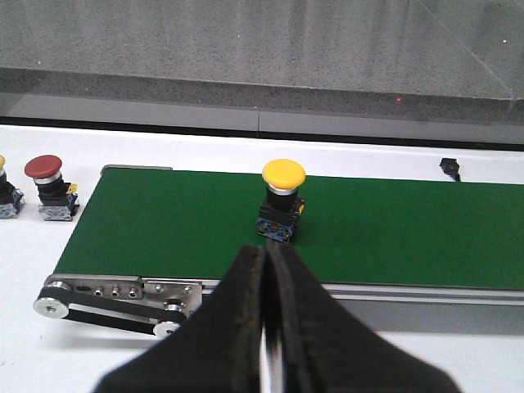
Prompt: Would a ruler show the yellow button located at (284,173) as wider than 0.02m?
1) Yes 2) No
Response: 1

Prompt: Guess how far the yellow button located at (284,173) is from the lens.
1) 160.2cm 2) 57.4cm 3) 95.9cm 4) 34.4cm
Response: 4

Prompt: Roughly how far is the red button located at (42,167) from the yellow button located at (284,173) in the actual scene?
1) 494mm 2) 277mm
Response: 2

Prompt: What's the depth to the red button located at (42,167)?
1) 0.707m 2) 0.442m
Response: 2

